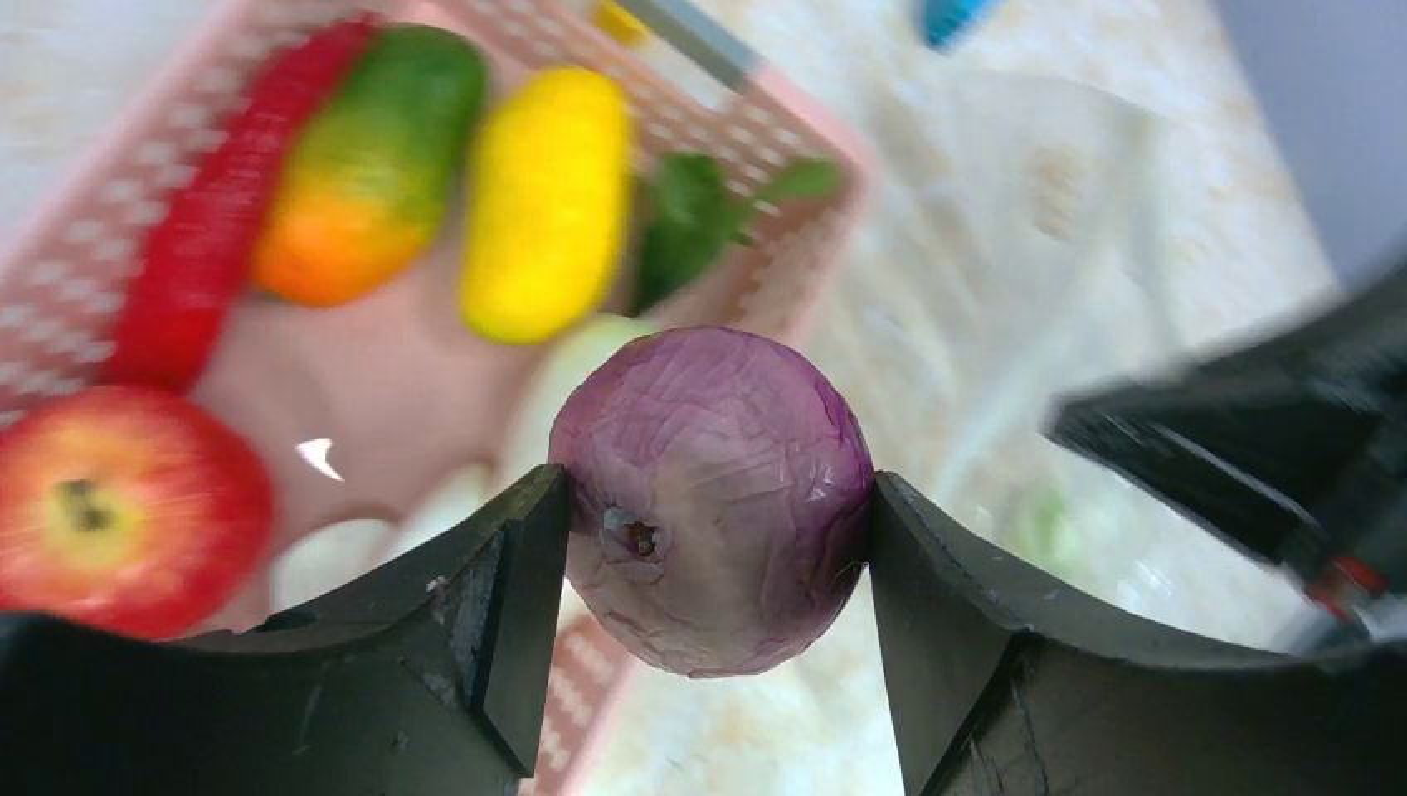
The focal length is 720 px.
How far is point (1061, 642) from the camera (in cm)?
6.4
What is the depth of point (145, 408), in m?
0.204
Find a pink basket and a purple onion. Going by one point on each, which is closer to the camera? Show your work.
Pink basket: pixel (369, 382), depth: about 28.7 cm
Purple onion: pixel (710, 448), depth: about 12.5 cm
Comparison: 12.5 < 28.7
Closer: purple onion
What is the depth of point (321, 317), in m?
0.283
